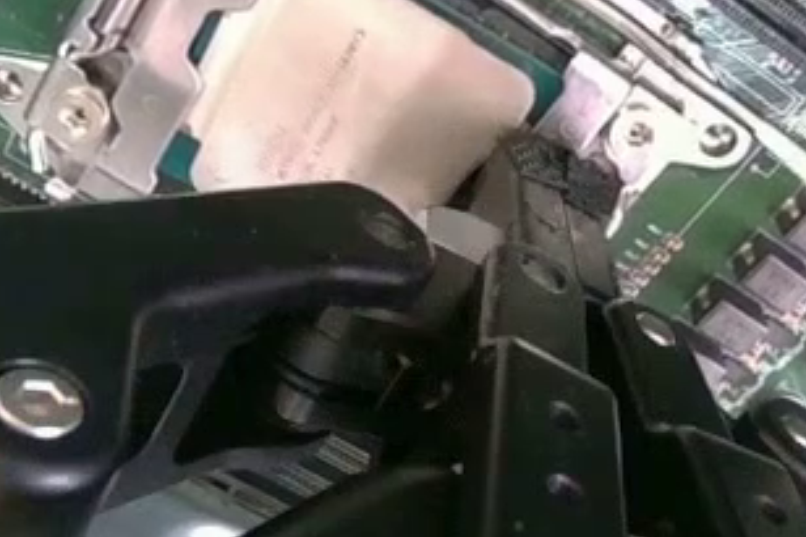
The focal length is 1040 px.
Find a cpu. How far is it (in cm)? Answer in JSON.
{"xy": [349, 90], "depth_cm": 14.8}
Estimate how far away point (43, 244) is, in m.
0.082
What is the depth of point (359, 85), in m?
0.147
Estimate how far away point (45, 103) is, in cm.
15.6
